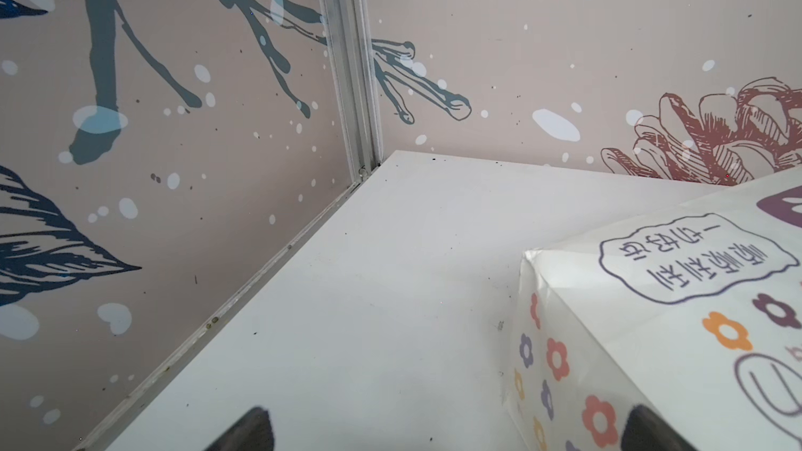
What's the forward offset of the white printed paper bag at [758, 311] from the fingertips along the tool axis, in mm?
32 mm
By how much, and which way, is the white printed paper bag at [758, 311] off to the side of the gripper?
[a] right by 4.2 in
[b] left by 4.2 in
a
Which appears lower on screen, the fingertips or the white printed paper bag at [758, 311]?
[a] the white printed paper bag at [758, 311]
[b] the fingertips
b
